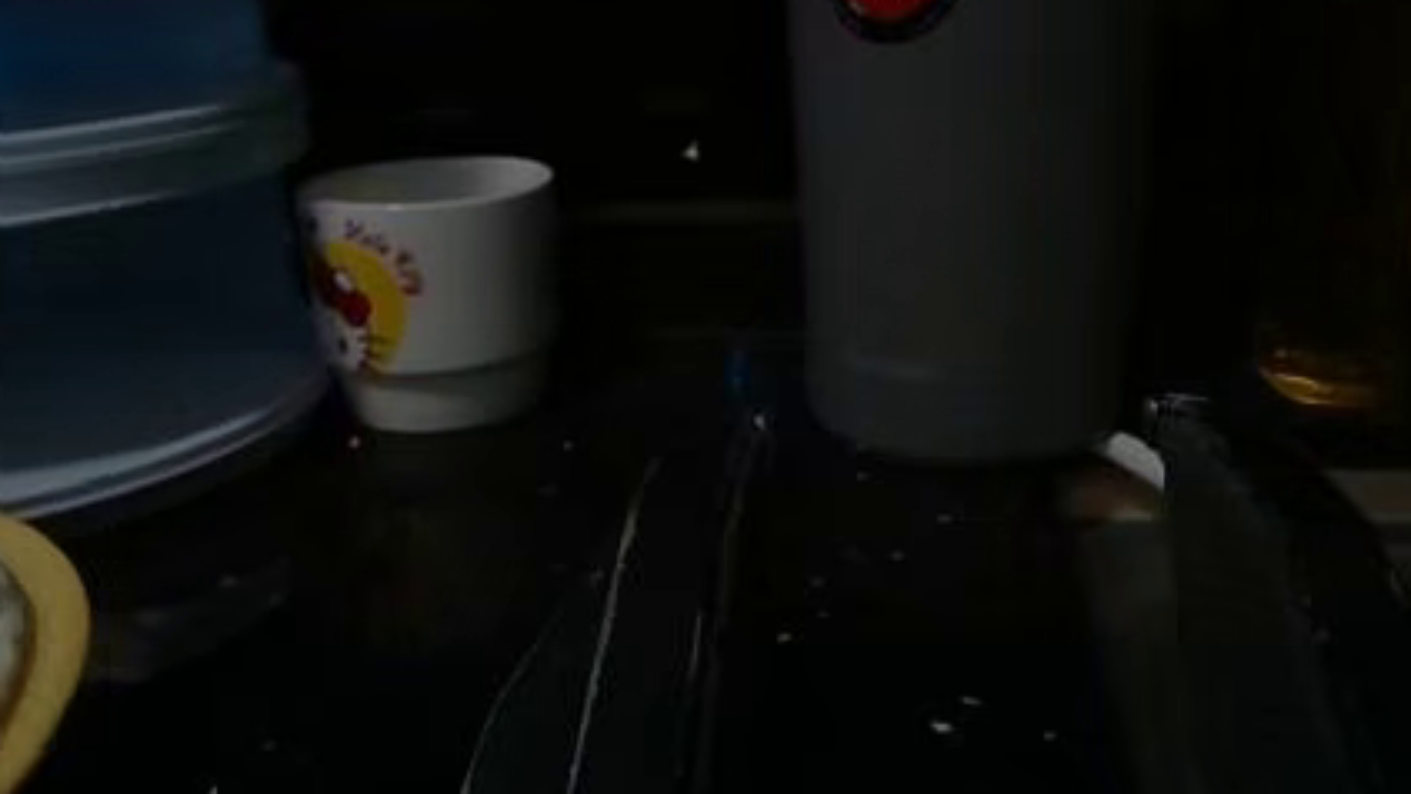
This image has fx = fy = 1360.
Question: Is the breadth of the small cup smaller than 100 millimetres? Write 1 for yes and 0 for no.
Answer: 1

